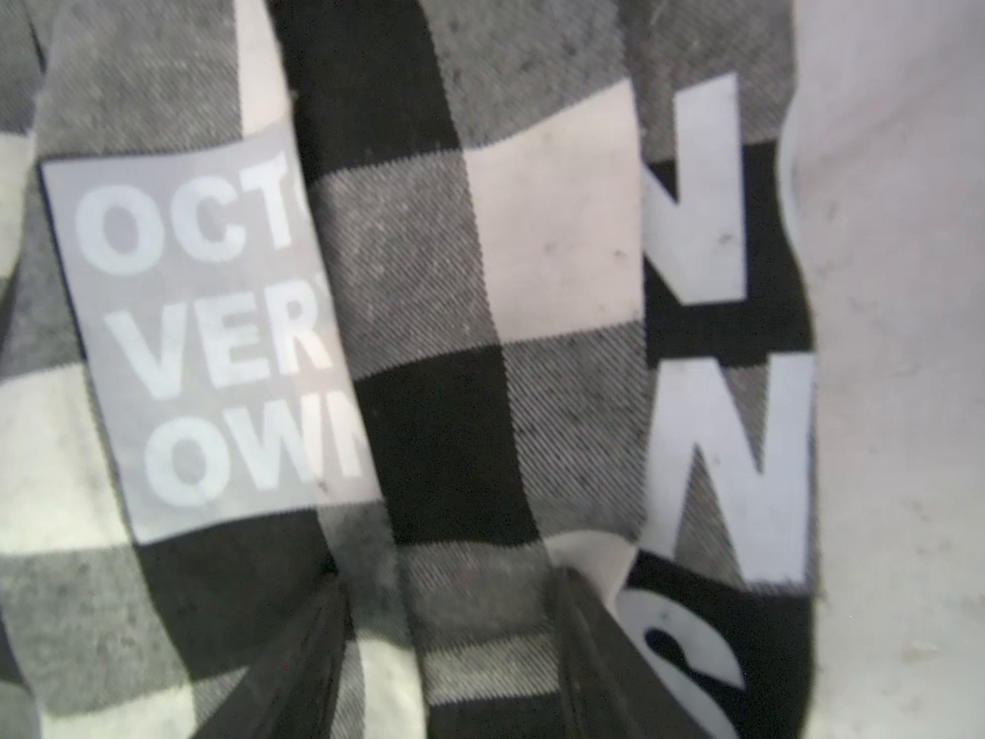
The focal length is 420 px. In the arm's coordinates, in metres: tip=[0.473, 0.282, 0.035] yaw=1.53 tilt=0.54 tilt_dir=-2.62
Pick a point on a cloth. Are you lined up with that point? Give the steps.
Cloth: pixel (545, 165)
Going straight down, the gripper lands at: (442, 596)
Error right in the image ~ 0.023 m
Error up in the image ~ 0.088 m
Image right, in the arm's axes = (cos(yaw), sin(yaw)) = (cos(1.53), sin(1.53)) = (0.041, 0.999)
Image up, in the arm's axes = (-sin(yaw), cos(yaw)) = (-0.999, 0.041)
Move = error right * image right + error up * image up = 0.023 * (0.041, 0.999) + 0.088 * (-0.999, 0.041) = (-0.087, 0.027) m
Target = tip + move = (0.473, 0.282) + (-0.087, 0.027) = (0.386, 0.309) m
Length of the move = sqrt((-0.087)**2 + 0.027**2) = 0.091 m
Lined up (within 0.02 m)? 0.091 >= 0.02, so no
